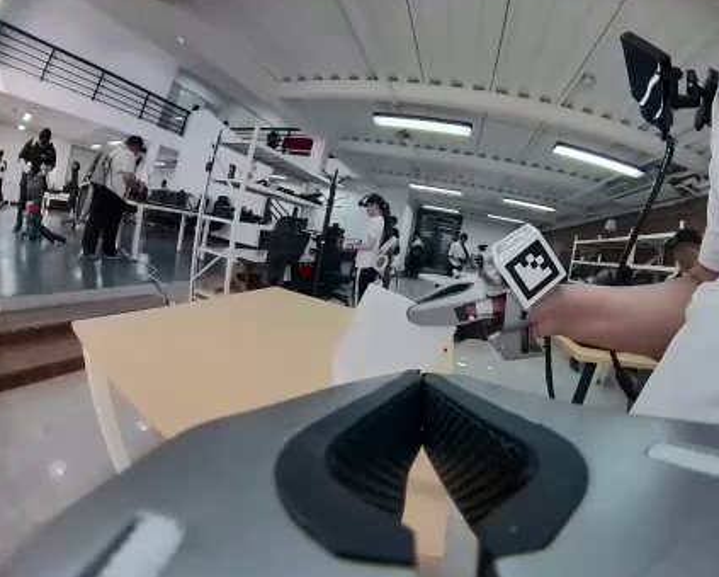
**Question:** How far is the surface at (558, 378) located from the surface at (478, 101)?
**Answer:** 3.12 metres

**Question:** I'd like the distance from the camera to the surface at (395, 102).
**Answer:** 2.46 metres

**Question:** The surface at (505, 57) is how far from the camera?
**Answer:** 1.38 metres

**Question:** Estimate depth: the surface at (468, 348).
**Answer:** 2.98 metres

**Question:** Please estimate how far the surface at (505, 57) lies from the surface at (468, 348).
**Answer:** 3.15 metres

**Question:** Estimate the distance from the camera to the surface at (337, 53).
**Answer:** 1.98 metres

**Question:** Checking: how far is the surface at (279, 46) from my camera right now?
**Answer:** 2.00 metres

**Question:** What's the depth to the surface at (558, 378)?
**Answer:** 2.23 metres

